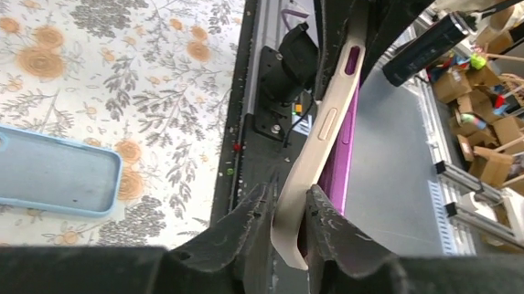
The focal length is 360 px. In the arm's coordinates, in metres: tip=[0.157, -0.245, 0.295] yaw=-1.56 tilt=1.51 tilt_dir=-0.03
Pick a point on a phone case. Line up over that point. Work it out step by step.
Phone case: at (320, 143)
Where the gripper would land: (286, 192)
Offset right in the image: about 0.008 m
Offset up in the image: about 0.021 m
Image right, in the arm's axes = (cos(yaw), sin(yaw)) = (cos(-1.56), sin(-1.56)) = (0.011, -1.000)
Image up, in the arm's axes = (-sin(yaw), cos(yaw)) = (1.000, 0.011)
Move = offset right * image right + offset up * image up = 0.008 * (0.011, -1.000) + 0.021 * (1.000, 0.011) = (0.021, -0.008) m
Target = tip + move = (0.157, -0.245) + (0.021, -0.008) = (0.178, -0.253) m
Distance to move = sqrt(0.021^2 + (-0.008)^2) = 0.022 m
Lined up already (within 0.02 m)? 0.022 >= 0.02, so no
